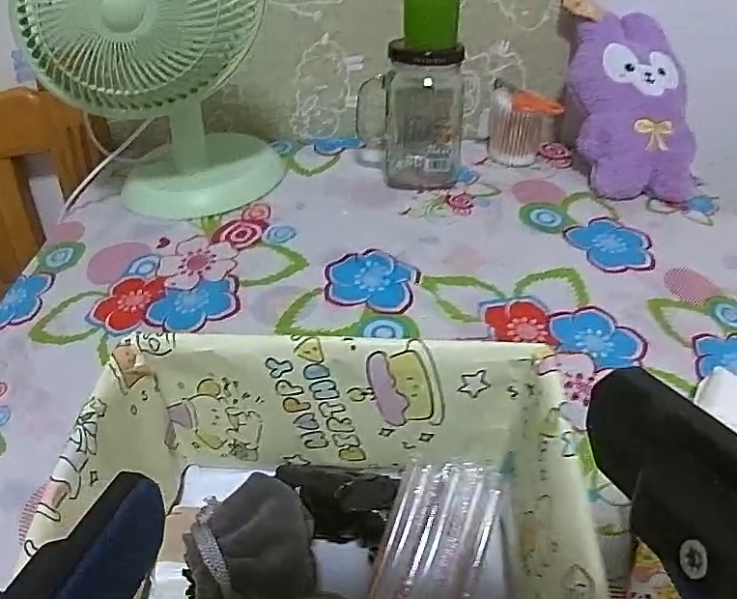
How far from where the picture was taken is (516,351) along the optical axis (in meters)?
0.250

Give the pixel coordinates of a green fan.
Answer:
(139, 19)

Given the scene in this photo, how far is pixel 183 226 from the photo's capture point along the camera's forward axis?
534 mm

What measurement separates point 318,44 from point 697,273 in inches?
18.33

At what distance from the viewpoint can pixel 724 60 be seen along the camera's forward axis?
2.013 ft

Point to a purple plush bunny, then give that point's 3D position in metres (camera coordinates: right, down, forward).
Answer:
(637, 105), at (0.272, -0.199, 0.539)

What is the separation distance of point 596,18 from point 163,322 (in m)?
0.539

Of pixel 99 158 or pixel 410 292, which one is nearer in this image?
pixel 410 292

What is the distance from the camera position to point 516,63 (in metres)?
0.637

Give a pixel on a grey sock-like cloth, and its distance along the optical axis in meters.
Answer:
[255, 552], 0.221 meters

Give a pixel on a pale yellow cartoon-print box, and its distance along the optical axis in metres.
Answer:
(302, 396), 0.265 metres

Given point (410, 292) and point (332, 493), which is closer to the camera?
point (332, 493)

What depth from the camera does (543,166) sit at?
632 millimetres

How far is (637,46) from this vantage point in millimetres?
557

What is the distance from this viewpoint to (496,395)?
260 millimetres

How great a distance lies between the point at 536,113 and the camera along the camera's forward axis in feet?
1.843

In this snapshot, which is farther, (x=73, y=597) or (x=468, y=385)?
(x=468, y=385)

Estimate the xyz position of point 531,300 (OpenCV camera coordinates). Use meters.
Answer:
(0.123, 0.001, 0.437)

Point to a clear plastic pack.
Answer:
(438, 561)

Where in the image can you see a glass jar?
(423, 115)

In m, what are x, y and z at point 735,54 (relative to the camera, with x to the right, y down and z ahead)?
(0.464, -0.318, 0.608)

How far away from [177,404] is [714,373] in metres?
0.319

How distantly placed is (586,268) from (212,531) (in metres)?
0.366
